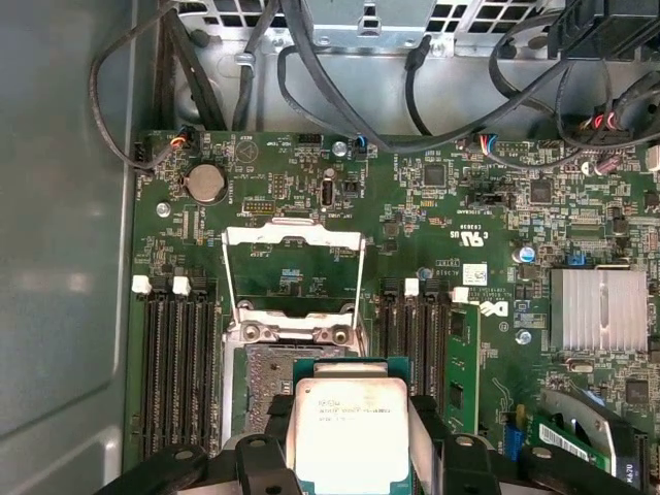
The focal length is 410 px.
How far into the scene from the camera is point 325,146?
22.3 centimetres

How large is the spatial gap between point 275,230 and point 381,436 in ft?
0.377

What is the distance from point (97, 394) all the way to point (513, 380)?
0.210 m

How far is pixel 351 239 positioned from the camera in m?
0.217

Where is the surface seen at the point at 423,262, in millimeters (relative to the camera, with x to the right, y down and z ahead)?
(51, 6, 219)

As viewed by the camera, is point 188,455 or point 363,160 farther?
point 363,160

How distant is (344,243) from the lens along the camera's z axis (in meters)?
0.217

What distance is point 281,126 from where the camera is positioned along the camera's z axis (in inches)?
9.39

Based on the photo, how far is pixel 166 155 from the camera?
0.206 meters

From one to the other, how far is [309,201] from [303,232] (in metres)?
0.018

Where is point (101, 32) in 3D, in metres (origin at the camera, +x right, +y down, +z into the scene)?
(-0.107, -0.104, 0.191)

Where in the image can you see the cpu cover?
(294, 235)

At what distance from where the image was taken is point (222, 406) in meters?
0.215

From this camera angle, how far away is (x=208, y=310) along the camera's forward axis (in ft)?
0.706

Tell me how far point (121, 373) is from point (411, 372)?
152 millimetres

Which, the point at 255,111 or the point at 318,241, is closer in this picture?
the point at 318,241

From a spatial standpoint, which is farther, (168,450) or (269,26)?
(269,26)

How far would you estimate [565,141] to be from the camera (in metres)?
0.221

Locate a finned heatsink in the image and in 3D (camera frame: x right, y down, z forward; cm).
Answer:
(598, 310), at (13.8, 3.0, 20.6)
